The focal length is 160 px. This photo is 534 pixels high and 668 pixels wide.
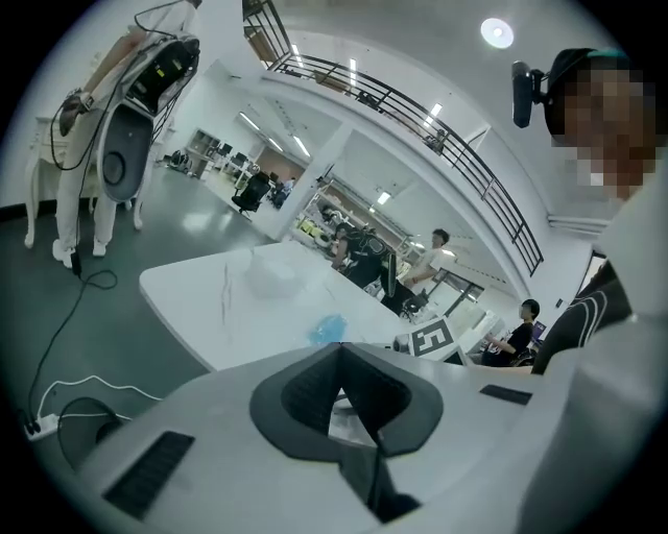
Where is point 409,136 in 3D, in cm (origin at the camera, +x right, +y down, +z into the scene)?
(113.7, -206.9, 195.5)

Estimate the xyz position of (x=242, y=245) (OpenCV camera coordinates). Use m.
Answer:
(-1.225, -0.266, 1.847)

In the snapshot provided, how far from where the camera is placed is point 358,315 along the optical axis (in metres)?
0.529

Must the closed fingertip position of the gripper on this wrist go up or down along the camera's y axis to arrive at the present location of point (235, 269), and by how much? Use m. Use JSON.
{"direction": "up", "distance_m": 0.046}

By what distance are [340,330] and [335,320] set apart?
26mm

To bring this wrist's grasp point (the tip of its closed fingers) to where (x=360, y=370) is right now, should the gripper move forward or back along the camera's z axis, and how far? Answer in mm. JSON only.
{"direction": "back", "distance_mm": 30}

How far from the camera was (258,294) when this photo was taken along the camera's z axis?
30.0 cm

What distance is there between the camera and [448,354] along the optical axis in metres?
0.135

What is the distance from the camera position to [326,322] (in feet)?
1.153

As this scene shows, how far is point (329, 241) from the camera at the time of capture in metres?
2.764

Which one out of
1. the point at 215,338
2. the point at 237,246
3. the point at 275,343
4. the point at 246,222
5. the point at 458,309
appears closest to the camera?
the point at 215,338

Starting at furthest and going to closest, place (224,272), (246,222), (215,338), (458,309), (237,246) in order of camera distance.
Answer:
(458,309) > (246,222) > (237,246) > (224,272) > (215,338)

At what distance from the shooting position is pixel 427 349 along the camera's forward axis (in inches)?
6.26

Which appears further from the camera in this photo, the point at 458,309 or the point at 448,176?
the point at 458,309

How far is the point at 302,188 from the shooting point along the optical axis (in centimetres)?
233.5

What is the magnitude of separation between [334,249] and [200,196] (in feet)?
8.408

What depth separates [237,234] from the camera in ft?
6.510

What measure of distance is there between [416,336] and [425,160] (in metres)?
2.923

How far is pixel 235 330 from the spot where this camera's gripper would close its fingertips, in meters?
0.190

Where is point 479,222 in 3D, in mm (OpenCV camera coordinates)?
(2512, -775, 2193)

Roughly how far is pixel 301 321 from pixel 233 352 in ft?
0.520

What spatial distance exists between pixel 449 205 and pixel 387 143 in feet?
4.894

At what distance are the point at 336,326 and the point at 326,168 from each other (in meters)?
2.546

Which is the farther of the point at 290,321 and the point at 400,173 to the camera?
the point at 400,173

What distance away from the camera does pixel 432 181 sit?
2169 millimetres

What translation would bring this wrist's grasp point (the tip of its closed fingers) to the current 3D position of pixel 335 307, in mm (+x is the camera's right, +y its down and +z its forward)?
(-15, 73, 366)

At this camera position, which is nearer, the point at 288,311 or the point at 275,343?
the point at 275,343
